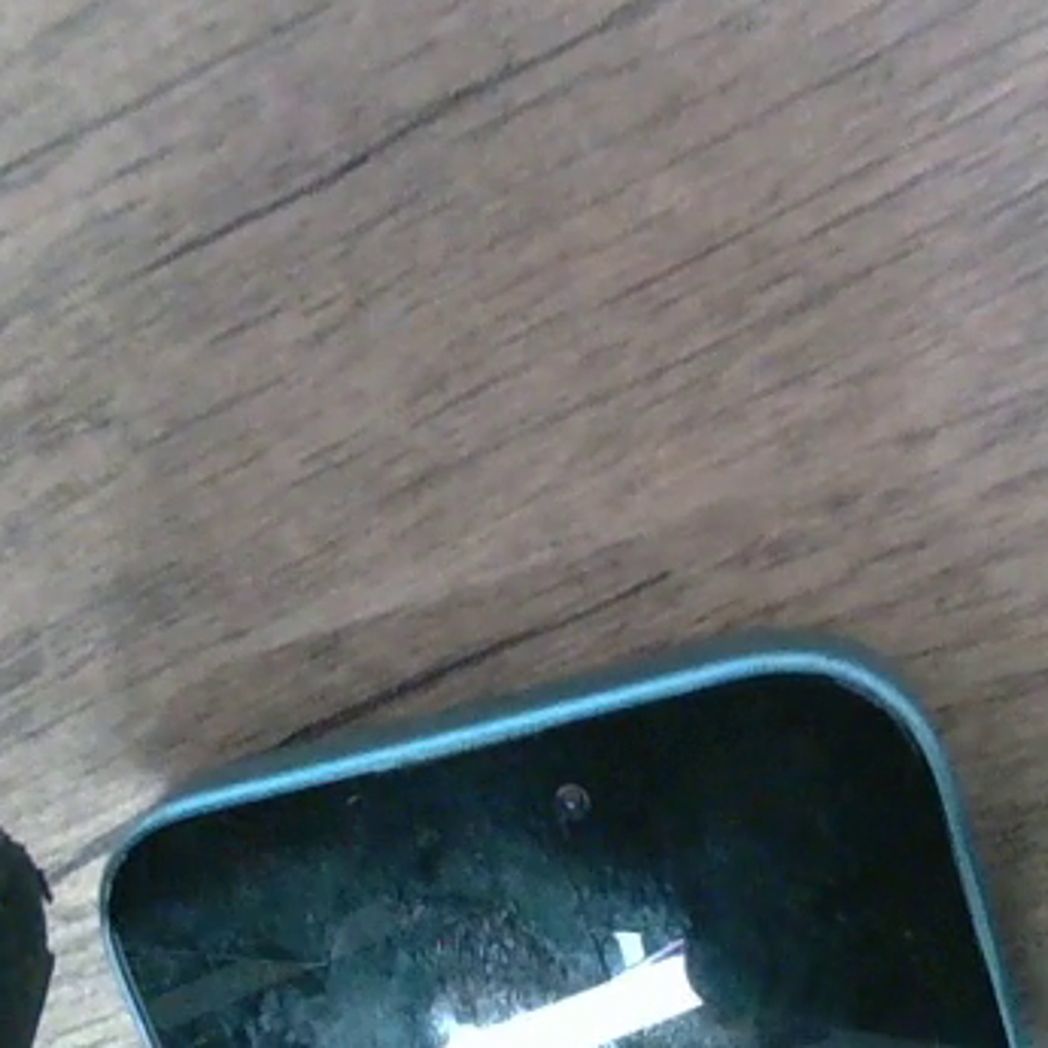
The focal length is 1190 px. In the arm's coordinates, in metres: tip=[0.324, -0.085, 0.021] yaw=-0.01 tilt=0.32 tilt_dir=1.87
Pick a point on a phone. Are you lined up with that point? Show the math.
Phone: at (633, 934)
Spot straight below the gripper: (596, 904)
Gap right in the image ≈ 0.003 m
Gap up in the image ≈ -0.002 m
Image right, in the arm's axes = (cos(yaw), sin(yaw)) = (cos(-0.01), sin(-0.01)) = (1.000, -0.010)
Image up, in the arm's axes = (-sin(yaw), cos(yaw)) = (0.010, 1.000)
Move = gap right * image right + gap up * image up = 0.003 * (1.000, -0.010) + (-0.002) * (0.010, 1.000) = (0.003, -0.002) m
Target = tip + move = (0.324, -0.085) + (0.003, -0.002) = (0.327, -0.087) m
Length of the move = sqrt(0.003^2 + (-0.002)^2) = 0.004 m
Lined up (within 0.02 m)? 0.004 < 0.02, so yes
